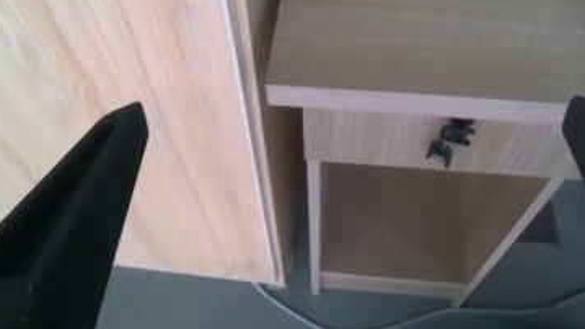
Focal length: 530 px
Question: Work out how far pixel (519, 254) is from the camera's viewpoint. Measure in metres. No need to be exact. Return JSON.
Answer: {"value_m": 1.08}

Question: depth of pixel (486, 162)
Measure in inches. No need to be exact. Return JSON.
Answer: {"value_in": 21}

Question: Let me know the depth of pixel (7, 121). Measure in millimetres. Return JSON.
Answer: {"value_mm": 604}

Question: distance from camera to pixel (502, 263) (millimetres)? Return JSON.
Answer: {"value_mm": 1076}

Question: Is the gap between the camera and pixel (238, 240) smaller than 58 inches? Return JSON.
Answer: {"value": true}

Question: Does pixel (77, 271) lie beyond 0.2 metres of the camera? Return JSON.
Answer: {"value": false}

